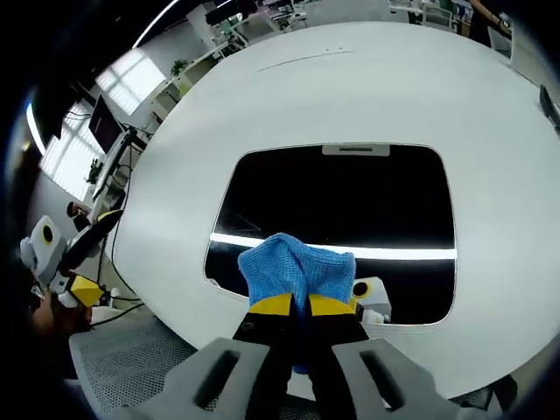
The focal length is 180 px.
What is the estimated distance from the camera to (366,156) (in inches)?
6.27

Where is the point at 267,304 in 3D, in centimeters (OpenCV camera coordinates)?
(-1.2, 5.0, 9.2)

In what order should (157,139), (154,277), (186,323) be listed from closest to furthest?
(186,323) → (154,277) → (157,139)

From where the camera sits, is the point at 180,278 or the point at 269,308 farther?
the point at 180,278

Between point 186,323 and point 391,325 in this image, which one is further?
point 186,323

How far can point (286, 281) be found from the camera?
0.354 feet

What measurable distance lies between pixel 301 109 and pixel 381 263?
0.736 feet

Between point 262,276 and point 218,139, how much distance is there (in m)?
0.258

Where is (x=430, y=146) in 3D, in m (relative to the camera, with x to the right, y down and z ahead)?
(0.146, -0.069, 0.140)

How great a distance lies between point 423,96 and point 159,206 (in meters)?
0.470

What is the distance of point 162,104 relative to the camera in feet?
9.750

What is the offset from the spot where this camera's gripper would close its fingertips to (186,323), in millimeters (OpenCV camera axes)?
(-130, 73, 35)

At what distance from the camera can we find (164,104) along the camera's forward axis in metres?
3.006

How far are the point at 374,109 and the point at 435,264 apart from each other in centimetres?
18.9

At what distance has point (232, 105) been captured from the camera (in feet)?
1.089

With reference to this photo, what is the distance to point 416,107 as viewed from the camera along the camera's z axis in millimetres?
166

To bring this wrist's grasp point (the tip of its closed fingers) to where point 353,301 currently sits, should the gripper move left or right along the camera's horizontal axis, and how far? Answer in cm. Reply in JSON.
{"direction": "right", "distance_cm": 3.4}

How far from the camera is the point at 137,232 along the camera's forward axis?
0.947 ft

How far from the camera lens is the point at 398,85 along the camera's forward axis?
7.62 inches

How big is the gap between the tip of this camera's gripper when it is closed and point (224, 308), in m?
0.087

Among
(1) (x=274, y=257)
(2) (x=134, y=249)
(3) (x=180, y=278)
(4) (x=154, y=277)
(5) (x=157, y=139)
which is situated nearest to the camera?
(1) (x=274, y=257)

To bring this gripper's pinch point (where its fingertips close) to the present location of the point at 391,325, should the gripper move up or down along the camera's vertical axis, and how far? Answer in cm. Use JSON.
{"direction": "down", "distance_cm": 2.6}

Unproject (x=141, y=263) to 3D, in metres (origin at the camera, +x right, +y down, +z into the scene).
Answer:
(-0.263, 0.090, 0.242)

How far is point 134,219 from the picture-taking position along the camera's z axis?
321 mm

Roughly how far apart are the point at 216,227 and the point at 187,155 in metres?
0.210

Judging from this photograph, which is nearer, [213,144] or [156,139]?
[213,144]

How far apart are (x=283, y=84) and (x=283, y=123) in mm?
142
